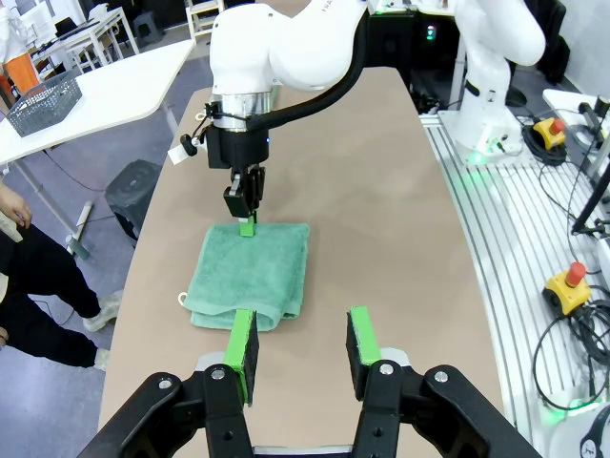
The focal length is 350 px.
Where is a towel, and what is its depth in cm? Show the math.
Location: (250, 272)
Edges: (194, 272), (304, 278)
Apparent span = sqrt((304 - 194)**2 + (278 - 272)**2) = 110 px
True span ~ 17.7 cm
Distance = focal length * true span / apparent span = 350 * 17.7 / 110 = 56.3 cm
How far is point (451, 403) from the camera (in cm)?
8.6
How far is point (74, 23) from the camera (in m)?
2.324
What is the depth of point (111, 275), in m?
1.684
